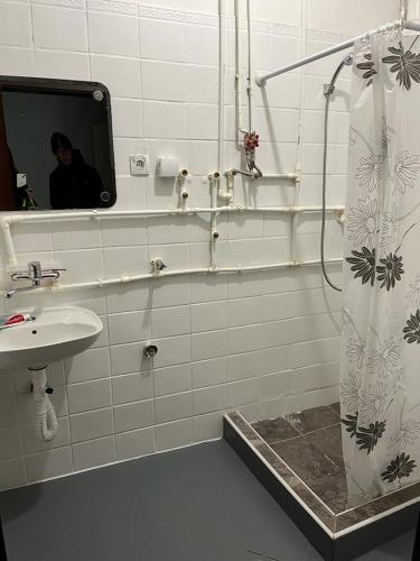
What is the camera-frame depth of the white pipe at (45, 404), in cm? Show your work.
Edges: (37, 368), (49, 440)
Actual size across the line of sight: about 31.2 cm
Size in the image = sqrt((49 - 37)^2 + (440 - 368)^2) = 73 px
Focal length: about 410 px
Depth = focal length * actual size / size in the image = 410 * 31.2 / 73 = 175.2 cm
